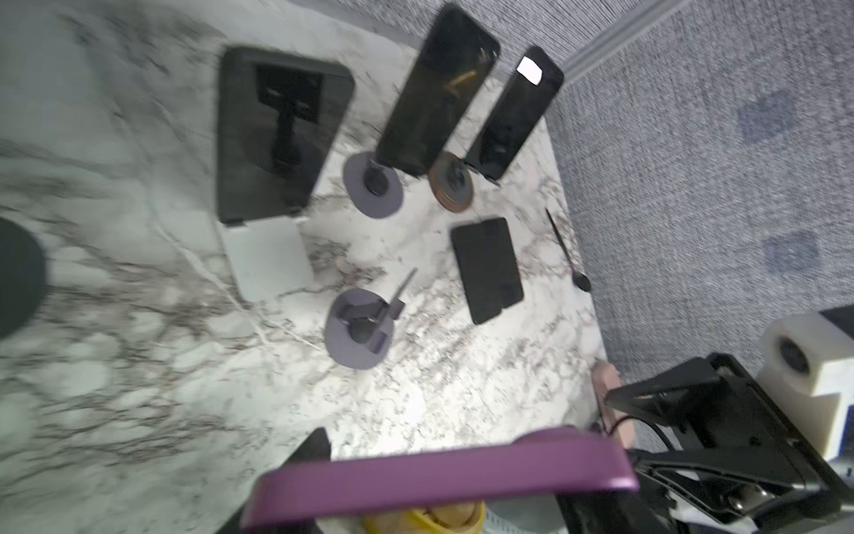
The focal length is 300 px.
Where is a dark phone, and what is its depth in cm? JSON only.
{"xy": [461, 50], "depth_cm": 26.3}
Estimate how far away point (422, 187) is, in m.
0.439
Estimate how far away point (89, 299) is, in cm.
21.2
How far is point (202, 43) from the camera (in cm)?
28.5
